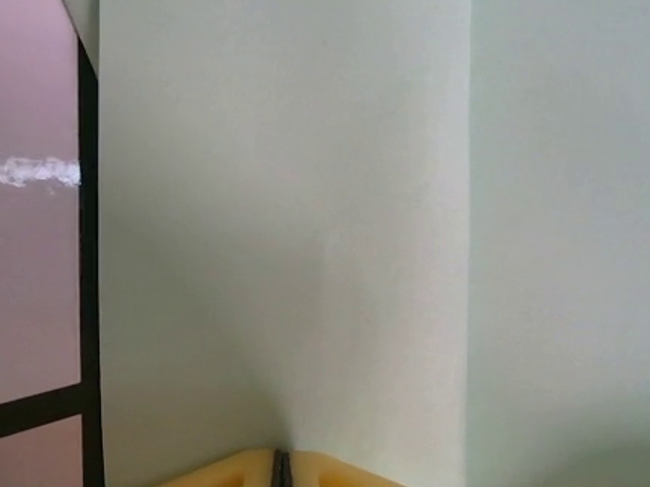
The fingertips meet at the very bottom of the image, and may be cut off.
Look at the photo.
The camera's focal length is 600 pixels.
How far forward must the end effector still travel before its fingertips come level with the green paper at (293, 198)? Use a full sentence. Projected onto the approach axis, the distance from the fingertips to the green paper at (293, 198) comes to 0.5 inches.
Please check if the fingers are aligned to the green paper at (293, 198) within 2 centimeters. No
